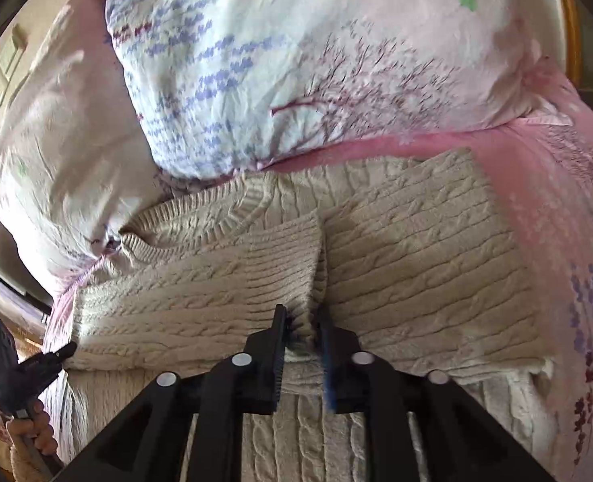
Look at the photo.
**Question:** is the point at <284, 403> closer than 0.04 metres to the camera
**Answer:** Nope.

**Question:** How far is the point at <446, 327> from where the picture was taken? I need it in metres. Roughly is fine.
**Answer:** Looks like 0.09 metres.

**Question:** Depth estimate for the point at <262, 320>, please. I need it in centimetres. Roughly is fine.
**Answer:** Around 13 centimetres.

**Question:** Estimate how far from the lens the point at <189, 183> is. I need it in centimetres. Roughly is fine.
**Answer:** I'd say 26 centimetres.

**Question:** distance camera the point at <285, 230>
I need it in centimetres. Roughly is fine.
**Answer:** Maybe 16 centimetres.

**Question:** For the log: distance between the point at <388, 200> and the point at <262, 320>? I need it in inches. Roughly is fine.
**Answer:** 4 inches or so.

